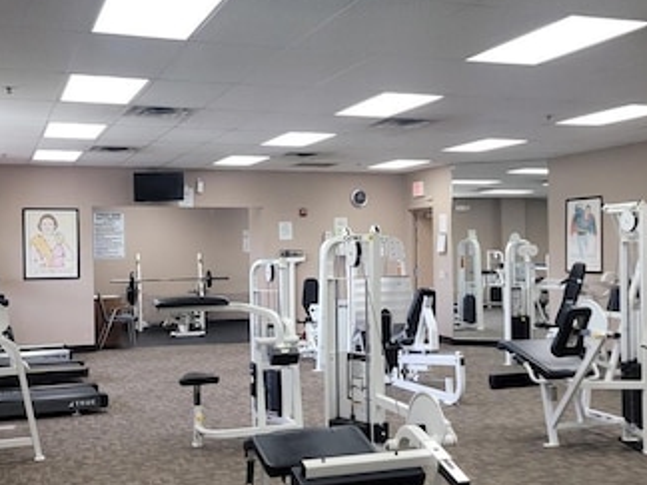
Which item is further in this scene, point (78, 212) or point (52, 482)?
point (78, 212)

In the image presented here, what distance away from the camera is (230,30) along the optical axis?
412cm

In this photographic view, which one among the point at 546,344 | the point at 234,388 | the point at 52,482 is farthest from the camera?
the point at 234,388

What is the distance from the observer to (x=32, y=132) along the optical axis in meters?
7.45

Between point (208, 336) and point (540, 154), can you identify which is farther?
point (208, 336)

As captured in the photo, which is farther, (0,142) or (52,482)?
(0,142)

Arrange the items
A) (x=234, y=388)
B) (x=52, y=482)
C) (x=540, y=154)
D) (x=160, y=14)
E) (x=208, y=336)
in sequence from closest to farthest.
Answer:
(x=160, y=14), (x=52, y=482), (x=234, y=388), (x=540, y=154), (x=208, y=336)

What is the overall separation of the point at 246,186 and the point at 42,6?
7.77 meters

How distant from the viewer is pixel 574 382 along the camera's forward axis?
537cm

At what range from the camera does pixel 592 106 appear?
6461 millimetres

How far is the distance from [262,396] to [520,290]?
480 cm

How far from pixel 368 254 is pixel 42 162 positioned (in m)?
6.92

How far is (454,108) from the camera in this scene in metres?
6.53

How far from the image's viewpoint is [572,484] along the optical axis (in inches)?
177

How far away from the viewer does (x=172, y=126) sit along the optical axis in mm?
7217

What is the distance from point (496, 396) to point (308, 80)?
11.1ft

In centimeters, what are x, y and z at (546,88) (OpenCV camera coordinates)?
(158, -110, 571)

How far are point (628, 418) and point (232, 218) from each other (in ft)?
31.6

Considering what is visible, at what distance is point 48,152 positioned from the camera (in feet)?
29.6

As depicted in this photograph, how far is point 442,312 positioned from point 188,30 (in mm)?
7887

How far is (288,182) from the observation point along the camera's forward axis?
38.1 feet

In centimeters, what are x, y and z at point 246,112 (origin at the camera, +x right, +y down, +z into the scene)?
(-64, -107, 654)

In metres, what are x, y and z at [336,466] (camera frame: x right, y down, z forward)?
(0.05, 0.86, 3.08)
